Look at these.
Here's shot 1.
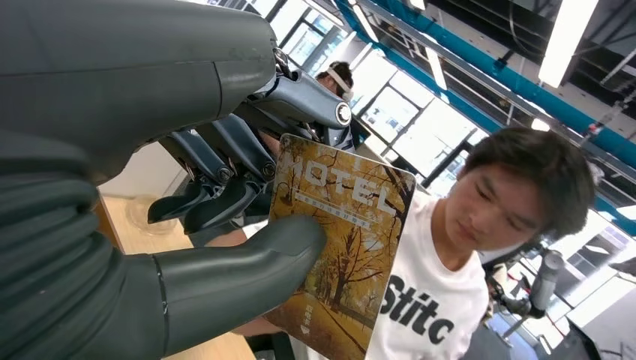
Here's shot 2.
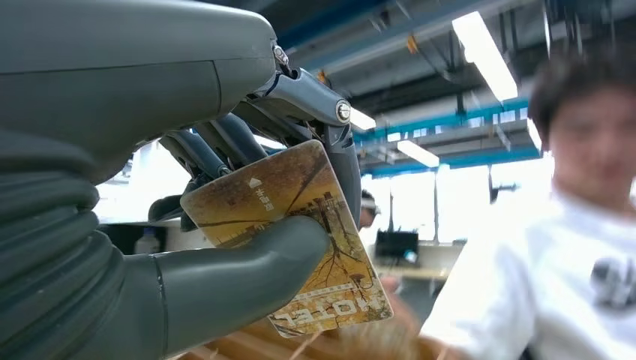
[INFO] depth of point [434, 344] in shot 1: 674 millimeters.
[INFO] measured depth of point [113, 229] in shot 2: 916 millimeters.
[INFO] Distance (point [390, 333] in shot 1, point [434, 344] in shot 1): 110 millimeters.
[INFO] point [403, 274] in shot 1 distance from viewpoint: 637 millimeters.
